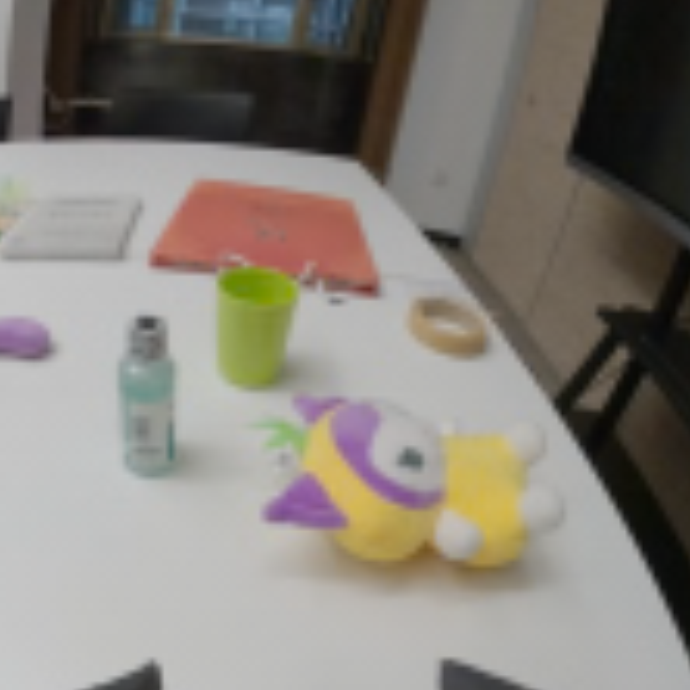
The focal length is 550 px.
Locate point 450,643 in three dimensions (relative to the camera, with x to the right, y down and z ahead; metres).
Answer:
(0.073, 0.190, 0.310)

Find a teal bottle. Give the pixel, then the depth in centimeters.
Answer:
(146, 400), 33.8 centimeters

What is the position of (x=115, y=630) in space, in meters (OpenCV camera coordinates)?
(-0.132, 0.165, 0.264)

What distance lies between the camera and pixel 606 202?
1894 millimetres

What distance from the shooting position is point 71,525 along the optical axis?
319 millimetres

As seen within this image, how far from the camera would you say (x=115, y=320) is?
0.539m

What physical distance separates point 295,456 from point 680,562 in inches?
54.54

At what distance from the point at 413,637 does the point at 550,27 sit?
2.805 m

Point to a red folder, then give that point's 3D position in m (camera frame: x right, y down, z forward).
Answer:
(264, 233), at (-0.114, -0.165, 0.775)

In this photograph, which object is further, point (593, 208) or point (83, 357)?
point (593, 208)

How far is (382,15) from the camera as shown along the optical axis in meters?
4.173

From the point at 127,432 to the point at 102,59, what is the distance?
16.025ft

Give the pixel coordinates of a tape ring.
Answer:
(450,326)

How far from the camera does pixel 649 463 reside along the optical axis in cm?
157.6

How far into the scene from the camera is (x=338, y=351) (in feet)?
1.894

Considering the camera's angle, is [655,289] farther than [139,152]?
Yes

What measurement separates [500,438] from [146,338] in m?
0.260

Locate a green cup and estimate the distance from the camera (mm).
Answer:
[257,326], 449 mm

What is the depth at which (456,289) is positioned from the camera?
2.617 ft

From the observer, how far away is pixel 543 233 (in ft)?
7.573

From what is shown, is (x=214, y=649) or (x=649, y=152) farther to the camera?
(x=649, y=152)
